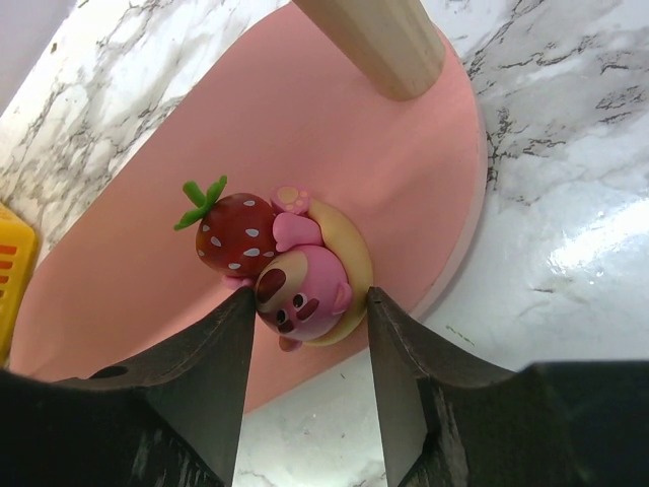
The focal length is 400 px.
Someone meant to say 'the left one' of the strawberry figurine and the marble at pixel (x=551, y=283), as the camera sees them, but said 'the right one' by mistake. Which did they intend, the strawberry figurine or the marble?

The strawberry figurine.

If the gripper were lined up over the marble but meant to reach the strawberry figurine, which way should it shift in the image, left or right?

Left.

